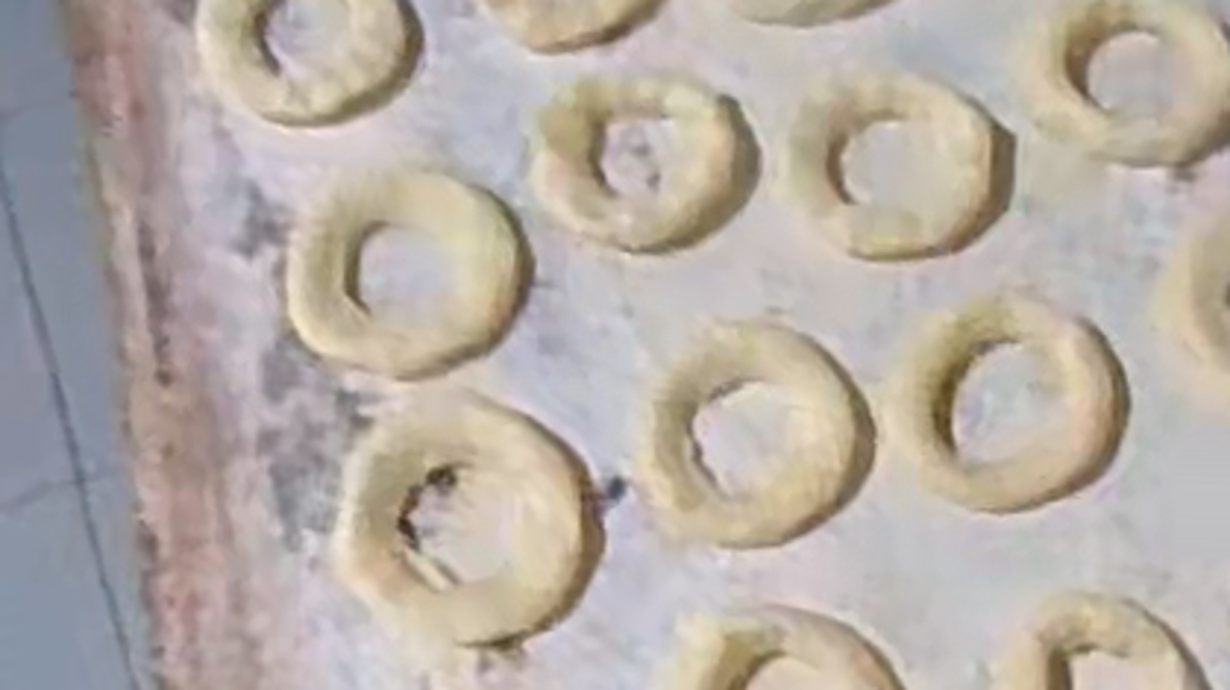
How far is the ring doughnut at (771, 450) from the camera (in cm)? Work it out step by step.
Edges: (644, 436), (873, 436)
Physical span ≈ 6.3 cm
Span in pixels = 873 − 644 = 229 px
Focal length ≈ 1930 px
Distance from the camera = focal length × physical span / span in pixels = 1930 × 6.3 / 229 = 53.1 cm
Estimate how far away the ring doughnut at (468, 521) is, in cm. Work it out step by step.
Edges: (334, 524), (601, 524)
Physical span ≈ 7.1 cm
Span in pixels = 601 − 334 = 267 px
Distance from the camera = focal length × physical span / span in pixels = 1930 × 7.1 / 267 = 51.3 cm
